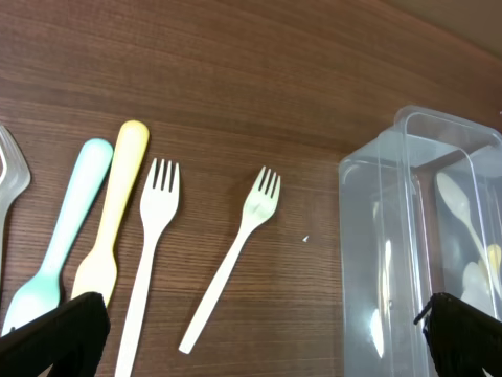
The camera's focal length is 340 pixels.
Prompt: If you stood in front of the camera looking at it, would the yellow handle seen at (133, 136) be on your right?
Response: yes

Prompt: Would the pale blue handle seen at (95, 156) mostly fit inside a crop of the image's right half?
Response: no

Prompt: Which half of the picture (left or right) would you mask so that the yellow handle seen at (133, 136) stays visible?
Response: right

